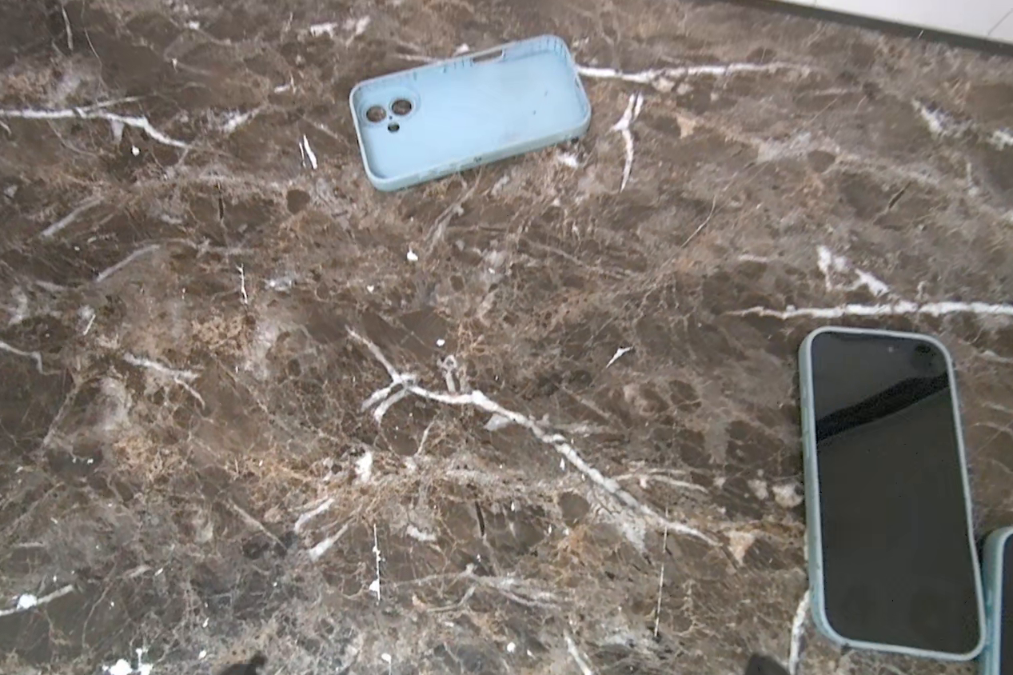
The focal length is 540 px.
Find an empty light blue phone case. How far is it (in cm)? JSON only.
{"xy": [471, 109], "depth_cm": 35.5}
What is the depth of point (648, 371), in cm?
30.0
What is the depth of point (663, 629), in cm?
26.0
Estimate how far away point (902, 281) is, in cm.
31.0
